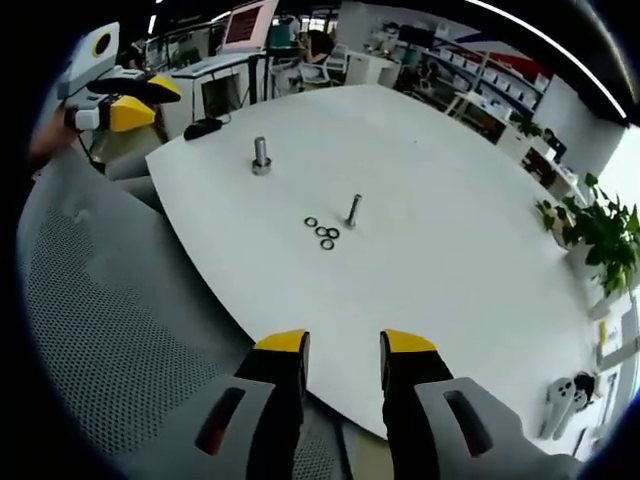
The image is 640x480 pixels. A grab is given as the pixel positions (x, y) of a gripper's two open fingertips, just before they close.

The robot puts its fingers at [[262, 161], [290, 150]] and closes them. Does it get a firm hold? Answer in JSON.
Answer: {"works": false, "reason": "misses"}

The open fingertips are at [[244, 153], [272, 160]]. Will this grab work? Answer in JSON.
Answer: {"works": true}

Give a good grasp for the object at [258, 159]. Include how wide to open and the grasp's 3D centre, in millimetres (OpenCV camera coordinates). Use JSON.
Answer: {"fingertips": [[245, 159], [275, 149]], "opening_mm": 57, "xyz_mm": [-130, -146, 327]}

